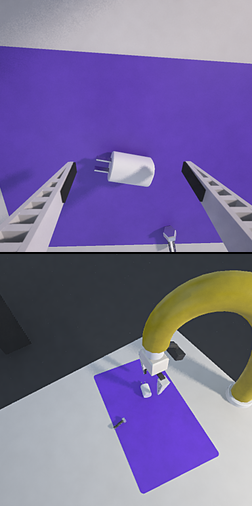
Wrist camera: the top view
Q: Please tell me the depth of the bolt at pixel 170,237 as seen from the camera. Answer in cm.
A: About 19.6 cm.
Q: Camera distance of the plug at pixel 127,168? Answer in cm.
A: The camera is 13.6 cm from the plug at pixel 127,168.
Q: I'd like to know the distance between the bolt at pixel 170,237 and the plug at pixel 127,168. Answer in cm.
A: Roughly 13.6 cm.
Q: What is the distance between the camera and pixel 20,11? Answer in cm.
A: That's 10.6 cm.
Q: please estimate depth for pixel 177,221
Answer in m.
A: I'd estimate 0.208 m.
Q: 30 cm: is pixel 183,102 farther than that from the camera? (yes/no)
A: No
